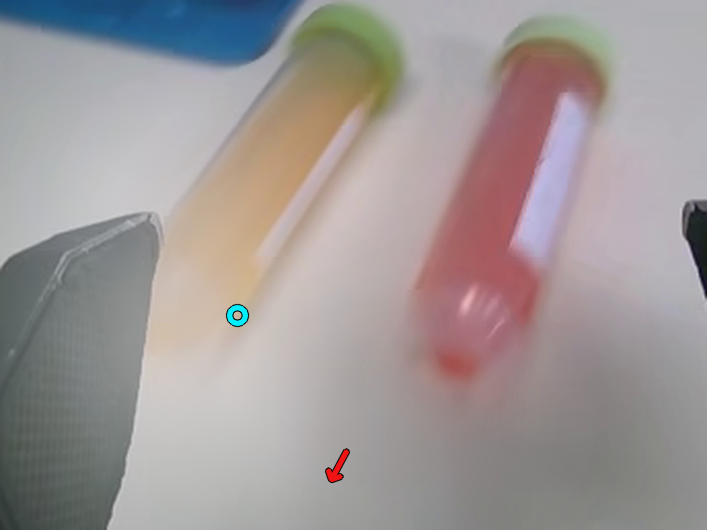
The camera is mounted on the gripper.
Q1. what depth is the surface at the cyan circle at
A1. I'd say 19.1 centimeters.

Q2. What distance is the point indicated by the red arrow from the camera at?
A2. Close to 16.7 centimeters.

